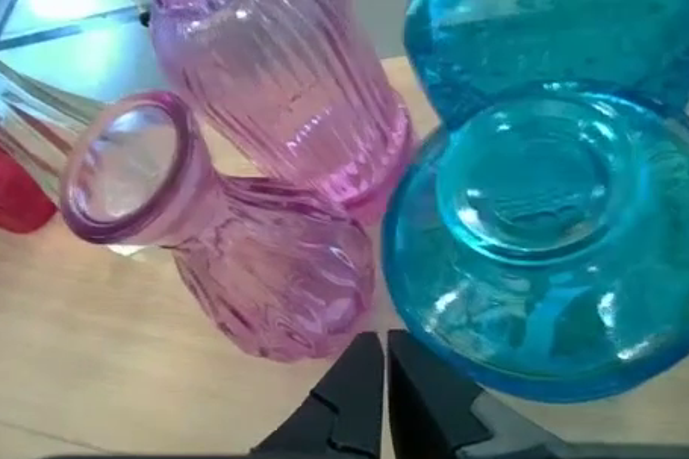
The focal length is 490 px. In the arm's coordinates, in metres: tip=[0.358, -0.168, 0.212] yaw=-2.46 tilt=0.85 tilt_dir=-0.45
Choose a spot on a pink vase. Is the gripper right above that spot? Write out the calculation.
Pink vase: at (273, 282)
Going straight down, the gripper lands at: (459, 393)
Error right in the image ~ -0.037 m
Error up in the image ~ 0.026 m
Image right, in the arm's axes = (cos(yaw), sin(yaw)) = (cos(-2.46), sin(-2.46)) = (-0.777, -0.630)
Image up, in the arm's axes = (-sin(yaw), cos(yaw)) = (0.630, -0.777)
Move = error right * image right + error up * image up = -0.037 * (-0.777, -0.630) + 0.026 * (0.630, -0.777) = (0.045, 0.003) m
Target = tip + move = (0.358, -0.168) + (0.045, 0.003) = (0.403, -0.165) m
Distance to move = sqrt(0.045**2 + 0.003**2) = 0.045 m
Lined up (within 0.02 m)? 0.045 >= 0.02, so no
